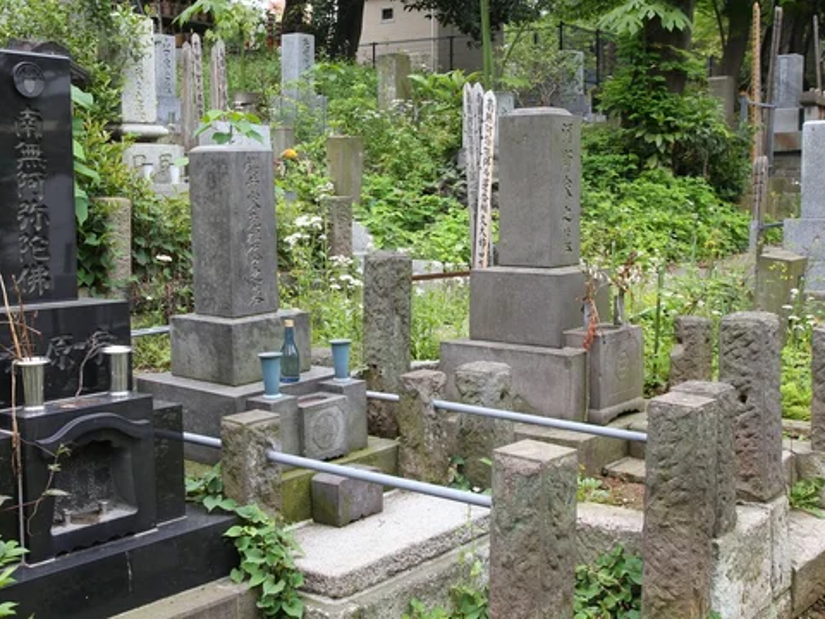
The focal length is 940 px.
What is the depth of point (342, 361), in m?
5.578
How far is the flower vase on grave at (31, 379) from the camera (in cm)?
370.4
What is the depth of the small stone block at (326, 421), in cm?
519.9
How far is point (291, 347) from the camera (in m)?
5.418
